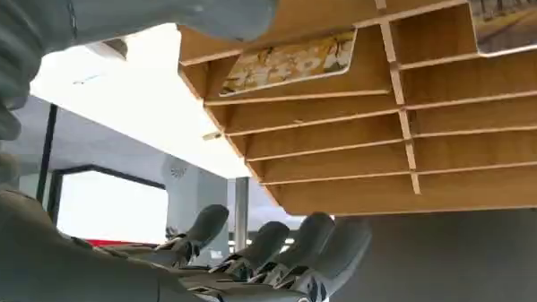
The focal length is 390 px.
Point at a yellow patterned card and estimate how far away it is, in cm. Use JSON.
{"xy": [288, 64], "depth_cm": 15.7}
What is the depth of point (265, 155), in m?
0.246
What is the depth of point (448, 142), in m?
0.227
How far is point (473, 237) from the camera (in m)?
0.292
